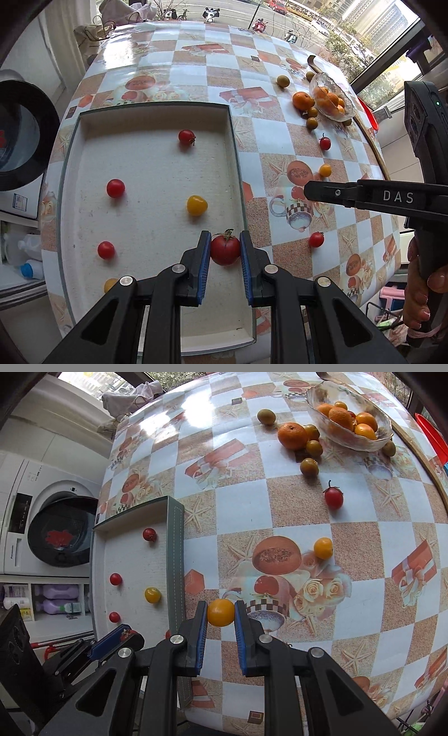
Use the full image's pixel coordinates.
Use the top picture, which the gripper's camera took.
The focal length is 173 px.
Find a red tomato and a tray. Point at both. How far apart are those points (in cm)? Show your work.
Red tomato: at (225, 250), depth ≈ 10.3 cm
Tray: at (233, 157), depth ≈ 19.3 cm
Gap across the image ≈ 7.4 cm
Depth gap = 19.3 - 10.3 = 9.0 cm
Distance = √(gap across the image² + depth gap²) = √(7.4² + 9.0²) = 11.7 cm
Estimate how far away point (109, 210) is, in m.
0.17
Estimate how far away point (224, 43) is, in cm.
30.3
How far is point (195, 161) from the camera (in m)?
0.21
